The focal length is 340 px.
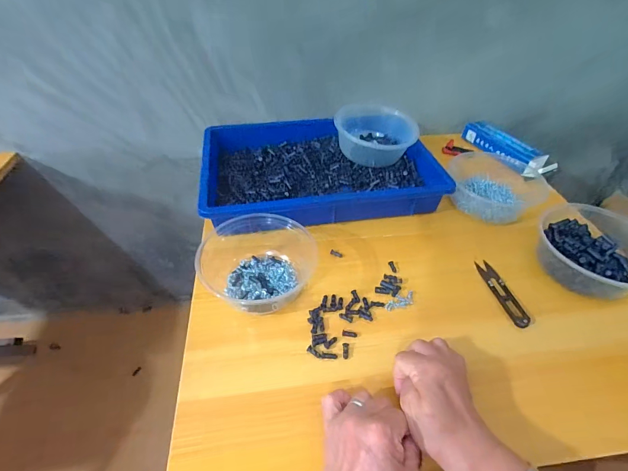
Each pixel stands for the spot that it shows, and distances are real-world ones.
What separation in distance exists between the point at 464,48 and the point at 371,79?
0.18m

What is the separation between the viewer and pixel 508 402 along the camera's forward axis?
1.134 ft

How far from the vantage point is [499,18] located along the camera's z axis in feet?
2.08

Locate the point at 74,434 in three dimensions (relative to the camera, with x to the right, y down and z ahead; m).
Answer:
(-0.547, 0.456, 0.784)

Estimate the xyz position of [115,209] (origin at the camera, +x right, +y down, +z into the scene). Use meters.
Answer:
(-0.451, -0.059, 0.780)

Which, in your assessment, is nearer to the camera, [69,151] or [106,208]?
[69,151]

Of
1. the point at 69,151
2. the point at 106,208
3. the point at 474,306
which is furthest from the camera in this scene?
the point at 106,208

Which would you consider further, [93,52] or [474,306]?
[93,52]

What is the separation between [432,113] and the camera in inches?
28.19

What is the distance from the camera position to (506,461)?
0.26 meters

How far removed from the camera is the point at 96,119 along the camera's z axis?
2.130 ft

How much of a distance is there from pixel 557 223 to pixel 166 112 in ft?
2.23

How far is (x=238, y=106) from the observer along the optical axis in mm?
647

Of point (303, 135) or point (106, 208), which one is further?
point (106, 208)

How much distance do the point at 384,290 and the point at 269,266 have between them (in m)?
0.15

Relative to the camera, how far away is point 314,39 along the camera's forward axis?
2.003 feet

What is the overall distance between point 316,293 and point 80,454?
0.76 meters

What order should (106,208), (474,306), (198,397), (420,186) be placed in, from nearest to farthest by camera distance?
1. (198,397)
2. (474,306)
3. (420,186)
4. (106,208)

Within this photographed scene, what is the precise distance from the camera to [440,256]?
0.48 m

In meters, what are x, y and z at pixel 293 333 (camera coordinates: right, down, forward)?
(-0.023, 0.111, 0.388)

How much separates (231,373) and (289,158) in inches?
15.10

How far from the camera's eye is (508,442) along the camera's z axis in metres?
0.33

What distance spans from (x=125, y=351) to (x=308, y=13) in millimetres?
908
